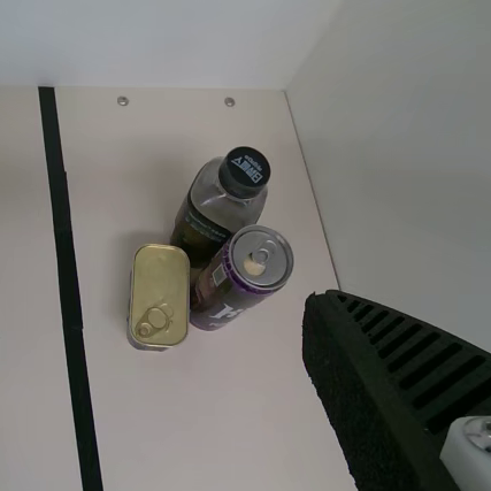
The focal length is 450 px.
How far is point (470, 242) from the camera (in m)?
0.37
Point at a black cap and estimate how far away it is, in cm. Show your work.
Location: (244, 173)
Edges: (233, 195), (256, 149)
Span in pixels = √((256 − 233)² + (195 − 149)²) = 51 px
Physical span ≈ 4.3 cm
Distance from the camera = focal length × physical span ÷ span in pixels = 450 × 4.3 ÷ 51 = 37.9 cm
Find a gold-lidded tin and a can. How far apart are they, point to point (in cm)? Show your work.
Gold-lidded tin: pixel (160, 276), depth ≈ 44.1 cm
Can: pixel (252, 267), depth ≈ 35.3 cm
Gap across the image ≈ 7.6 cm
Depth gap = 44.1 − 35.3 = 8.8 cm
Straight-line distance = √(gap across the image² + depth gap²) = √(7.6² + 8.8²) = 11.6 cm
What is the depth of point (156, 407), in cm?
44.6
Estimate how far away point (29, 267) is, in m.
0.46
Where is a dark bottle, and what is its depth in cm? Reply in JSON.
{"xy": [225, 198], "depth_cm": 37.9}
